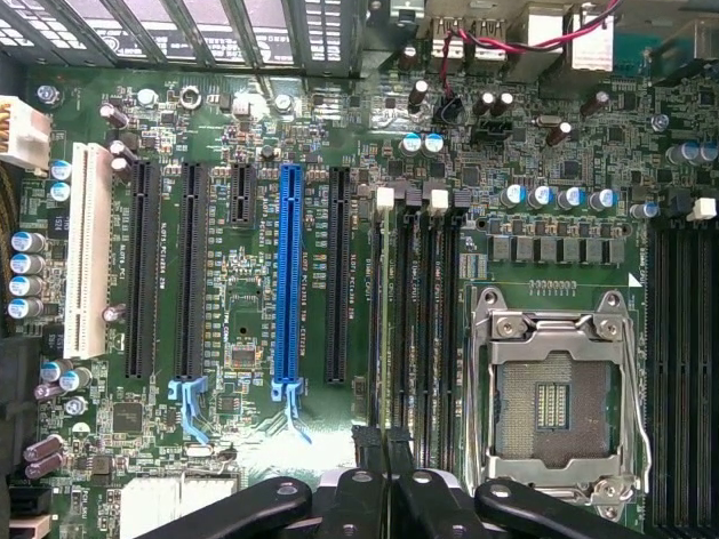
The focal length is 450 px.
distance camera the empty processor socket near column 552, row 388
From where the picture was taken, the empty processor socket near column 552, row 388 is about 195mm away.
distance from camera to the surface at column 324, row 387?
Measured from the camera, the surface at column 324, row 387 is 193mm away.
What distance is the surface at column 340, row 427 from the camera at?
The distance from the camera to the surface at column 340, row 427 is 193mm.
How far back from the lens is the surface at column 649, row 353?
The camera is separated from the surface at column 649, row 353 by 200mm.
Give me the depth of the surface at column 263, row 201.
The camera sees the surface at column 263, row 201 at a depth of 195mm.
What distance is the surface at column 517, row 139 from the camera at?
Along the camera's viewing axis, the surface at column 517, row 139 is 202mm out.
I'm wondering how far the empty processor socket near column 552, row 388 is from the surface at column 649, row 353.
The direct distance between the surface at column 649, row 353 and the empty processor socket near column 552, row 388 works out to 49mm.
